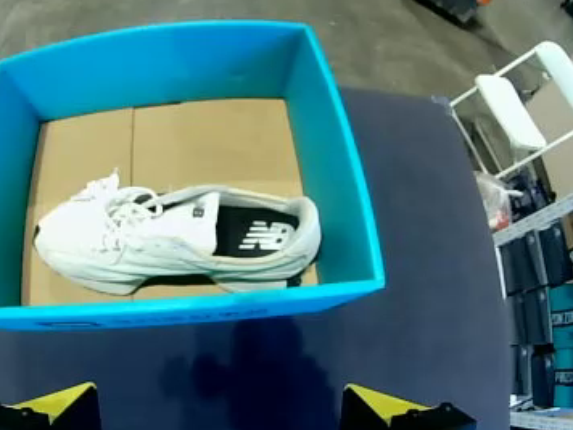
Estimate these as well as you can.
How far apart are pixel (171, 281) and pixel (266, 424) in real space, point to point in centimetres? Roughly is fine. Spell it out.
Nineteen centimetres.
How far apart are pixel (89, 330) and pixel (173, 263) in real space, point to point in centimetres? Roughly is fine. Spell it out.
Fifteen centimetres.
How far apart are pixel (81, 229) and pixel (467, 100) in real space, point to point in centimetres? Roughly is fine. Spell it out.
Two hundred twenty-three centimetres.
the depth at pixel (89, 330) in centimetres? Roughly is fine. Spell it out.
Thirty-one centimetres.
Distance of pixel (173, 263) from the lens in centimetres? Roughly is fine. Spell it out.
Twenty-seven centimetres.
From where this photo was taken, how far away is pixel (171, 281) in centimetres? Roughly is fine. Spell it out.
Thirty-four centimetres.
